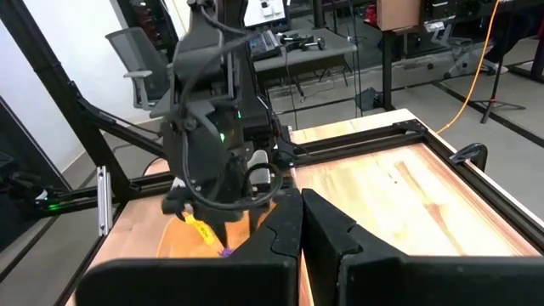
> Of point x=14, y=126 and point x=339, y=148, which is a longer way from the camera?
point x=14, y=126
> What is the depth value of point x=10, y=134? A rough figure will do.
198 cm
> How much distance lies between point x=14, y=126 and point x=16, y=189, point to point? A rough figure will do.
192 cm
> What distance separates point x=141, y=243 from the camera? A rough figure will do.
54 cm
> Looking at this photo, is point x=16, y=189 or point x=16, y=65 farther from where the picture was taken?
point x=16, y=65
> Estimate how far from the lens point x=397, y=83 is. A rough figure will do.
306 cm
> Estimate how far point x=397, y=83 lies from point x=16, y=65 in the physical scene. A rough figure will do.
358 cm
